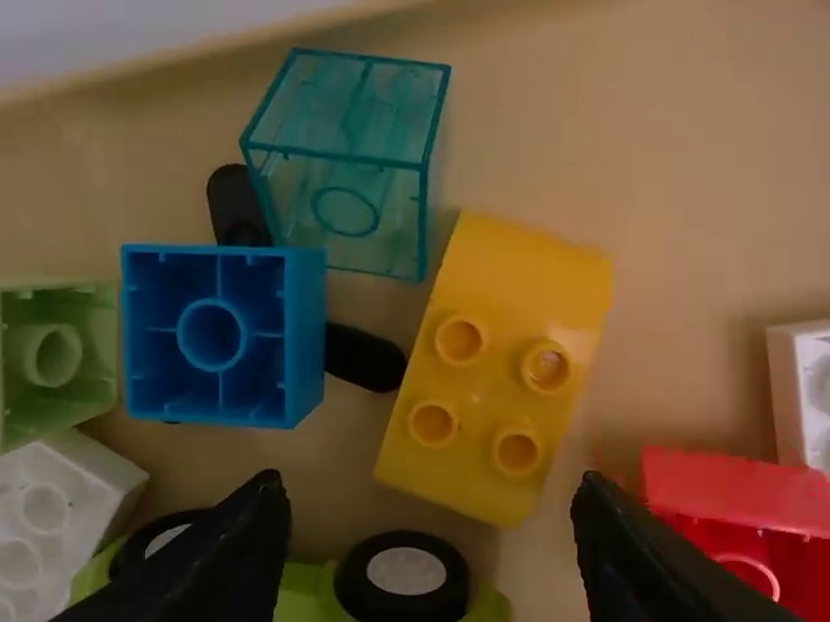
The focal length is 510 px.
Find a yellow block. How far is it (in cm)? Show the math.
Location: (509, 336)
Opposite edges: (450, 505), (544, 233)
Apparent size = sqrt((544 - 450)^2 + (505 - 233)^2) = 288 px
Physical size: about 5.7 cm
Depth = focal length * physical size / apparent size = 510 * 5.7 / 288 = 10.1 cm
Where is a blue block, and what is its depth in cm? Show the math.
Location: (223, 320)
Opposite edges: (124, 334), (324, 339)
Apparent size = sqrt((324 - 124)^2 + (339 - 334)^2) = 200 px
Physical size: about 3.6 cm
Depth = focal length * physical size / apparent size = 510 * 3.6 / 200 = 9.2 cm
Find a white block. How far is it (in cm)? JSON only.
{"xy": [70, 491], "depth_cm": 11.3}
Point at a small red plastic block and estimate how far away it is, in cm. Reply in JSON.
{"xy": [756, 515], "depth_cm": 8.6}
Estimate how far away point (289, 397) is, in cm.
9.0
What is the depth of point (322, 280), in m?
0.10
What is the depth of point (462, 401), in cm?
9.5
